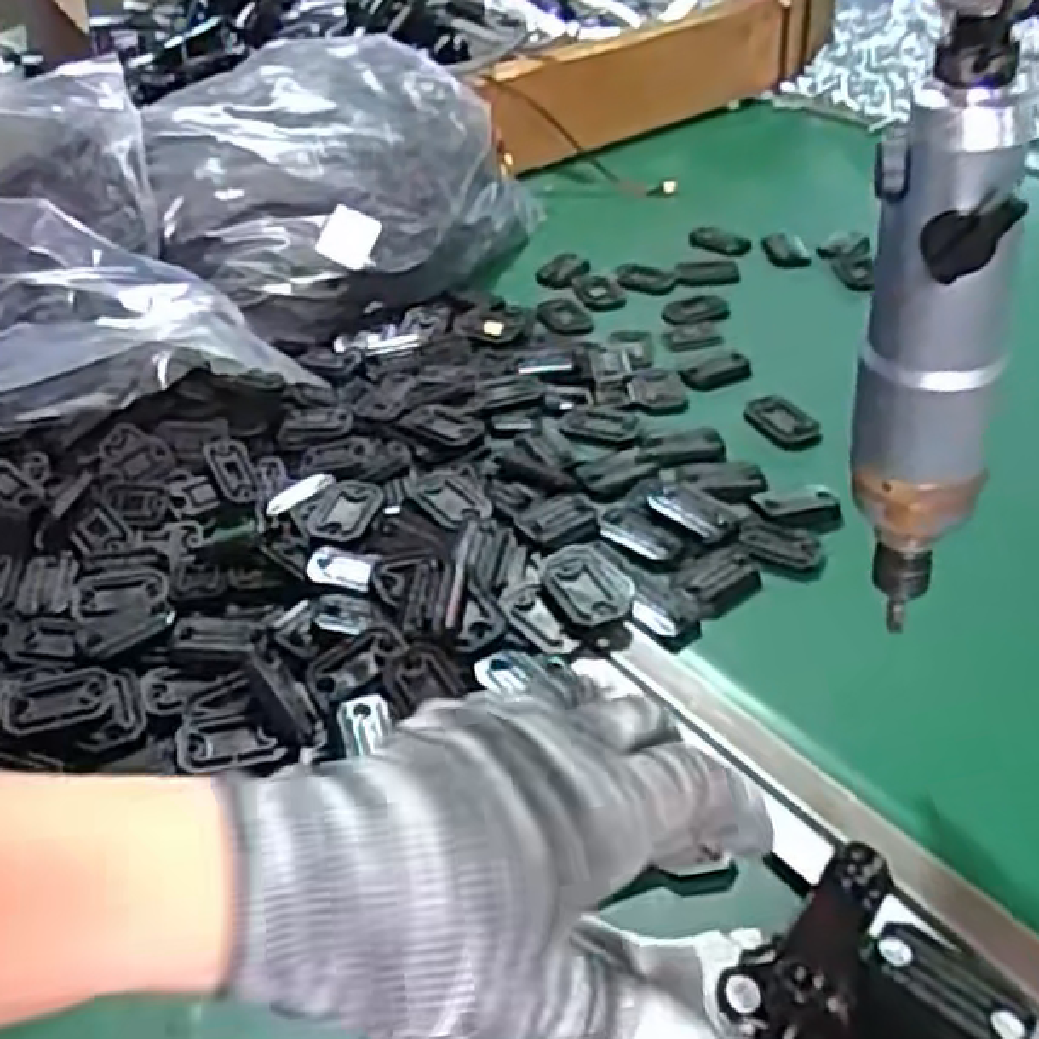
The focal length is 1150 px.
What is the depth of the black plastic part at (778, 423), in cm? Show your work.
Edges: (751, 399), (813, 446)
Actual span ~ 4.1 cm
Span in pixels = sqrt((813 - 751)**2 + (446 - 399)**2) = 78 px
Distance = focal length * actual span / span in pixels = 1150 * 4.1 / 78 = 60.4 cm
